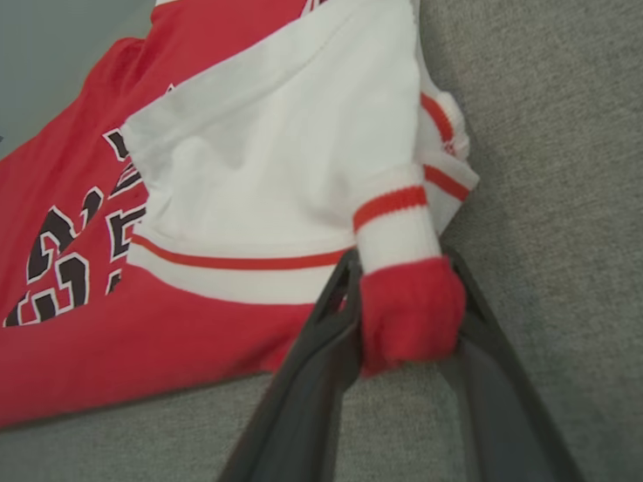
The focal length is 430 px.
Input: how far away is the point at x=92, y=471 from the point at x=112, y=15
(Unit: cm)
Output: approximately 69.1 cm
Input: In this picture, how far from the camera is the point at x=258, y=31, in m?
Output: approximately 0.180 m
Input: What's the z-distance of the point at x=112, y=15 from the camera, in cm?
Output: approximately 67.9 cm
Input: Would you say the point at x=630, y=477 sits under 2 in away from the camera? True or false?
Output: false
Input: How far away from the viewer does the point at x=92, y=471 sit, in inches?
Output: approximately 7.7 in
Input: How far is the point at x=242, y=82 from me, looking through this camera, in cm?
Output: approximately 15.7 cm
